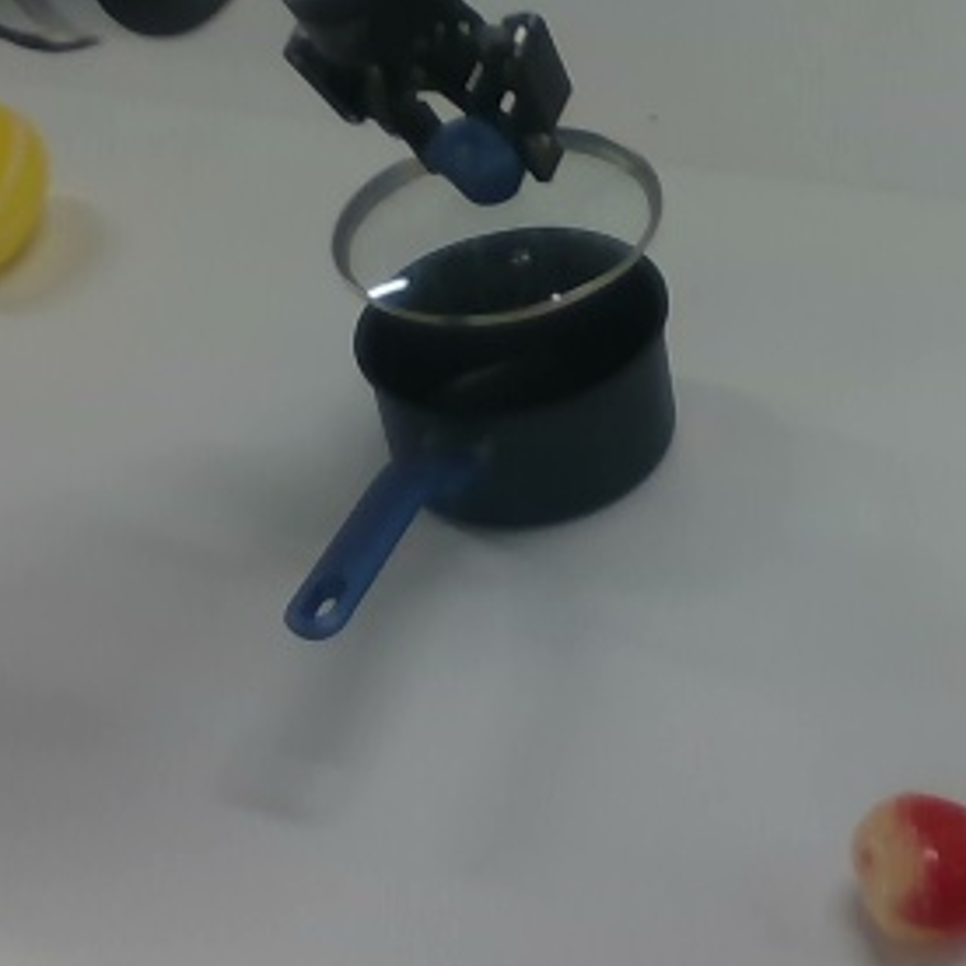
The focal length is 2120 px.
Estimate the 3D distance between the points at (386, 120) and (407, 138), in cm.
1.6
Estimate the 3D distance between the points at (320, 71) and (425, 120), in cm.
6.4
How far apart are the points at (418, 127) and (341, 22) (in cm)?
13.2
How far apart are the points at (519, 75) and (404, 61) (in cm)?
6.2
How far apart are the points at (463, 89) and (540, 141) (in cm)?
5.2
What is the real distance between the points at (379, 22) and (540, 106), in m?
0.090
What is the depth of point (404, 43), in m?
0.950
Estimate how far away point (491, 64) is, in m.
1.009
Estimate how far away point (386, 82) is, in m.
1.002
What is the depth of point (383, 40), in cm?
94.6
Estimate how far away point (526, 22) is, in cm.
96.3
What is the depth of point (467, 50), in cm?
96.9
